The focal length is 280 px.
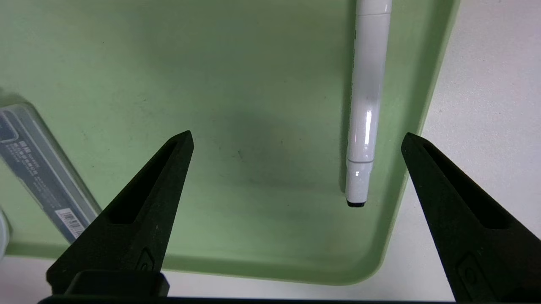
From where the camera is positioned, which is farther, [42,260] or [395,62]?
[42,260]

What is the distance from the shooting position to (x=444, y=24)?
14.0 cm

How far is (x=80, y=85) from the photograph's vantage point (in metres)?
0.175

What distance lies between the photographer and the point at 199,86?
0.168 m

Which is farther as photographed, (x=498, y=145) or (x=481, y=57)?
(x=498, y=145)

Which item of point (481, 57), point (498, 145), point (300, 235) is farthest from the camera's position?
point (300, 235)

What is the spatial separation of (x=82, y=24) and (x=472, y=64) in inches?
8.73

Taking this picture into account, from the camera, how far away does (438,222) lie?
0.090 metres

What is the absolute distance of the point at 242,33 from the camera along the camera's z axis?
0.151 meters

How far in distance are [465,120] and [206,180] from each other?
0.571ft

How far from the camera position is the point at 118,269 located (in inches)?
2.38

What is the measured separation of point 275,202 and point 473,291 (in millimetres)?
142

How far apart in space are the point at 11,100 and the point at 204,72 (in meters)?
0.139

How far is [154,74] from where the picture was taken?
167 millimetres

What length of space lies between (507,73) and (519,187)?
0.082 metres

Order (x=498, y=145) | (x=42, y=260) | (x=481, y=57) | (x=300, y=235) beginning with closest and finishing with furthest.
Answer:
(x=481, y=57), (x=498, y=145), (x=300, y=235), (x=42, y=260)

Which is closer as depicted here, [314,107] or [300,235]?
[314,107]

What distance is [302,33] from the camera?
0.149 meters

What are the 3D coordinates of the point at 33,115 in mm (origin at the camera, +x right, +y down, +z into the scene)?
(-161, -26, 182)

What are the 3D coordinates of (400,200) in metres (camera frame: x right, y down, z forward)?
(0.088, 0.032, 0.189)

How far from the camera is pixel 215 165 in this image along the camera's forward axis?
0.194 metres

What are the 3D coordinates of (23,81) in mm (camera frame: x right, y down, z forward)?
(-163, -47, 177)

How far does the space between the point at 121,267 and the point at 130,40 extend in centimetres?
14.3
